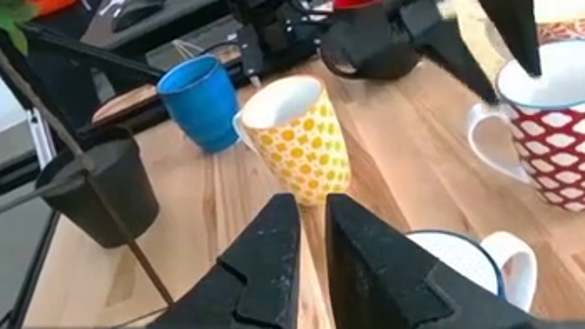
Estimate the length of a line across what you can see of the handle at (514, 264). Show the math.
Real size ≈ 4.3 cm
Edges: (500, 232), (531, 300)
Apparent size = sqrt((531 - 500)^2 + (300 - 232)^2) = 75 px
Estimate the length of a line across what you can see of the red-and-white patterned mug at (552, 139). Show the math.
Real size ≈ 11.8 cm
Edges: (552, 44), (552, 204)
Apparent size = 204 - 44 = 160 px
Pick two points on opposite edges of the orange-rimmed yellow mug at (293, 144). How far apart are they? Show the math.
Real size ≈ 7.8 cm
Edges: (263, 160), (339, 121)
Apparent size = sqrt((339 - 263)^2 + (160 - 121)^2) = 85 px
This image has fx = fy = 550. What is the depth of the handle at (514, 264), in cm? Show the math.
Distance = focal length * real size / apparent size = 550 * 4.3 / 75 = 31.5 cm
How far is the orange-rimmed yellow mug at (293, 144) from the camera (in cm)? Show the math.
Distance = focal length * real size / apparent size = 550 * 7.8 / 85 = 50.5 cm
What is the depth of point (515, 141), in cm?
39.7
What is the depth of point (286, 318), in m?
0.063
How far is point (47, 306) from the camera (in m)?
0.568
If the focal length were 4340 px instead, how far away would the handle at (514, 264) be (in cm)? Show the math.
Distance = focal length * real size / apparent size = 4340 * 4.3 / 75 = 248.8 cm
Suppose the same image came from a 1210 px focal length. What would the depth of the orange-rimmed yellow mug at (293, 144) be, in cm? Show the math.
Distance = focal length * real size / apparent size = 1210 * 7.8 / 85 = 111.0 cm
